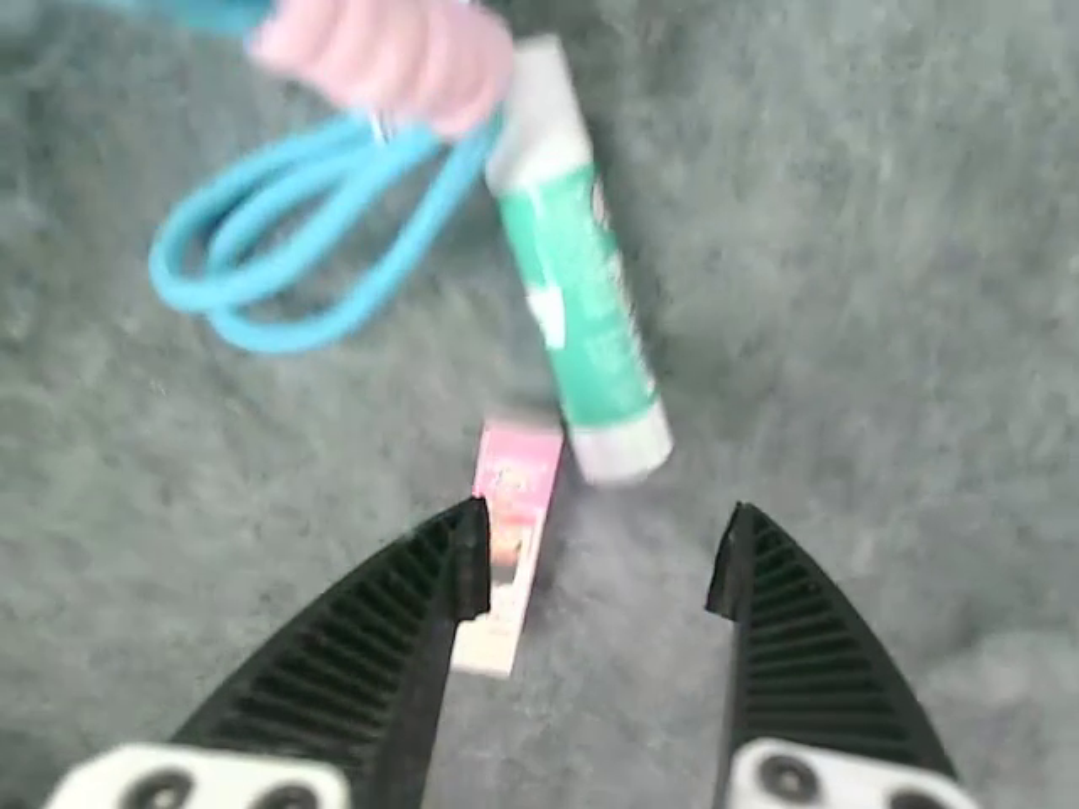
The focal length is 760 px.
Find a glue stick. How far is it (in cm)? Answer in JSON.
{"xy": [542, 167], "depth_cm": 14.2}
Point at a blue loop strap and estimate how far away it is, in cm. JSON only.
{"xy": [334, 160], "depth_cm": 14.3}
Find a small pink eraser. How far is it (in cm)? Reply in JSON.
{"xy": [518, 454], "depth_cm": 16.3}
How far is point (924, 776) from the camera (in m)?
0.07
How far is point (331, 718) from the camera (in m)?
0.08
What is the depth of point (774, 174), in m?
0.16
